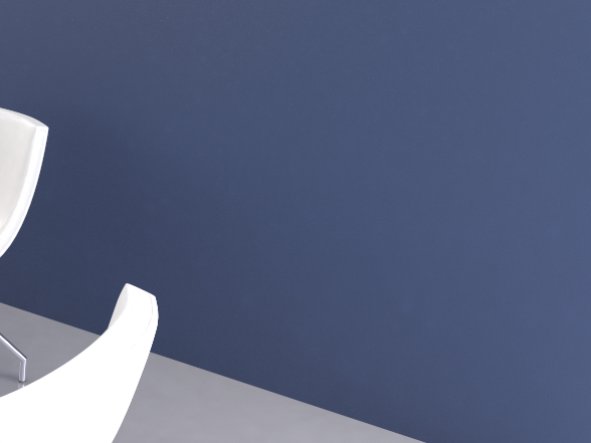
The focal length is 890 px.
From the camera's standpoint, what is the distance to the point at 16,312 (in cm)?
312

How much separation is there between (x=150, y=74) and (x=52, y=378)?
1.73 metres

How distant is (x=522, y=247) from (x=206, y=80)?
1036 millimetres

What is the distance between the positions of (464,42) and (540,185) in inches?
16.9

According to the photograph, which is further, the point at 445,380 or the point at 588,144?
the point at 445,380

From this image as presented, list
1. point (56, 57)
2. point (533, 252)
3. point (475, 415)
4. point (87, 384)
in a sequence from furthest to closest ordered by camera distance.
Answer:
point (56, 57)
point (475, 415)
point (533, 252)
point (87, 384)

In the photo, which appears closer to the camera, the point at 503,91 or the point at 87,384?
the point at 87,384

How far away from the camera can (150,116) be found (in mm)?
2775

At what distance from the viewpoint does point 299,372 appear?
280 centimetres

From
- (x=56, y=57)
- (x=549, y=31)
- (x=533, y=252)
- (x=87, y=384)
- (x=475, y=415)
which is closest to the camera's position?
(x=87, y=384)

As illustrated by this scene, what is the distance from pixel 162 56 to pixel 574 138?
1.23 meters

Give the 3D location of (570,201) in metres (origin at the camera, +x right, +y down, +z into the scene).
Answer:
(0.72, -0.05, 2.38)

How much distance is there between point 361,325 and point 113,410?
1.51m

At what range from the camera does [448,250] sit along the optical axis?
253 centimetres

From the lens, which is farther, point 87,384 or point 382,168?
point 382,168

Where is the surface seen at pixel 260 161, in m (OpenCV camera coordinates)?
(-0.10, -0.18, 2.67)

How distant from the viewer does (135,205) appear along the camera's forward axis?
2875 mm

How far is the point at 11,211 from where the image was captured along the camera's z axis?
7.93 ft

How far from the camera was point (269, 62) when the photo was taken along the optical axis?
2.59 metres

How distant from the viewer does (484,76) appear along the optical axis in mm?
2378

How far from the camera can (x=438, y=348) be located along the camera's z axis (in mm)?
2611

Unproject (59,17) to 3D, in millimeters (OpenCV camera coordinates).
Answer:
(-759, -657, 2810)

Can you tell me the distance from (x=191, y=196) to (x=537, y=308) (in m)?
1.08
